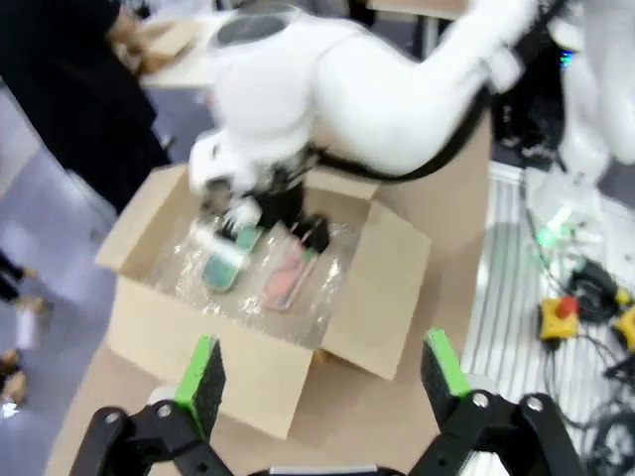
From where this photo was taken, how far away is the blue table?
I don't see any blue table in this image.
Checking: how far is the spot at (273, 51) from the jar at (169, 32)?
I can't spot any jar.
